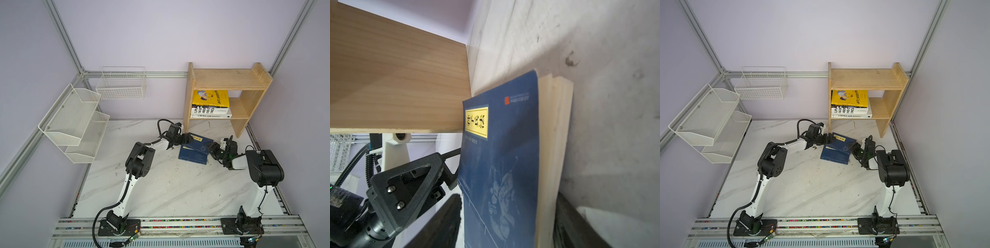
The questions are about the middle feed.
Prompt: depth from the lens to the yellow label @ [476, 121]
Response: 0.176 m

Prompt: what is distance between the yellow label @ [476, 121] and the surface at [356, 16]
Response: 0.256 m

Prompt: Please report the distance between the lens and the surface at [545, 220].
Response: 0.081 m

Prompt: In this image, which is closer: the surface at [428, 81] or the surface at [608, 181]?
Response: The surface at [608, 181]

